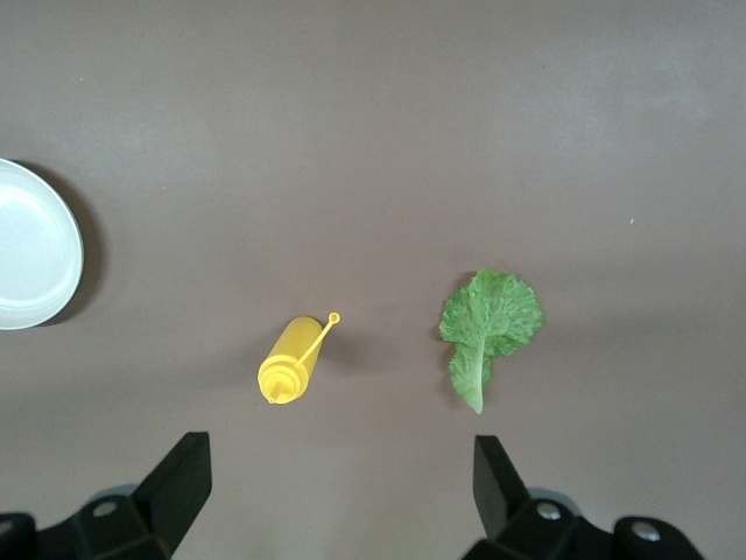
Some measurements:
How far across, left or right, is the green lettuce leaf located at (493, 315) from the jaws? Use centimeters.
About 15.5 centimeters to the right, I think.

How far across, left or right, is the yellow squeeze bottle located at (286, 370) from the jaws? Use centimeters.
About 6.9 centimeters to the left, I think.

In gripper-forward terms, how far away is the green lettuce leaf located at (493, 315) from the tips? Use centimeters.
37.4 centimeters along the approach axis.

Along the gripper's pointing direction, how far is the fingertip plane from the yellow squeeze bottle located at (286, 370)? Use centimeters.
Approx. 24.7 centimeters.

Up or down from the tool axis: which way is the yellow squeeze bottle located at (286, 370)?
It's down.

